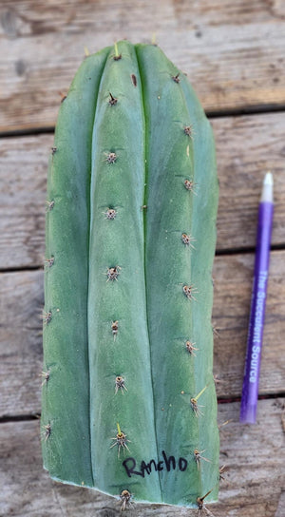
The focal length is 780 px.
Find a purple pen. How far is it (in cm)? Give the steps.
Location: (256, 305)
Edge pixels: (247, 423), (270, 172)
Apparent span = √((270 − 247)² + (423 − 172)²) = 252 px
Actual span ≈ 14.9 cm
Distance = focal length × actual span ÷ apparent span = 780 × 14.9 ÷ 252 = 46.1 cm
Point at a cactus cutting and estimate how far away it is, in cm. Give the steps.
Location: (129, 284)
Edge pixels: (125, 41), (133, 501)
Apparent span = √((133 − 125)² + (501 − 41)²) = 460 px
Actual span ≈ 23.0 cm
Distance = focal length × actual span ÷ apparent span = 780 × 23.0 ÷ 460 = 39.0 cm
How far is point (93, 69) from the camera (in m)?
0.42
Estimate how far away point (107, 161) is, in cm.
38.5
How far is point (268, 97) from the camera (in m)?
0.50
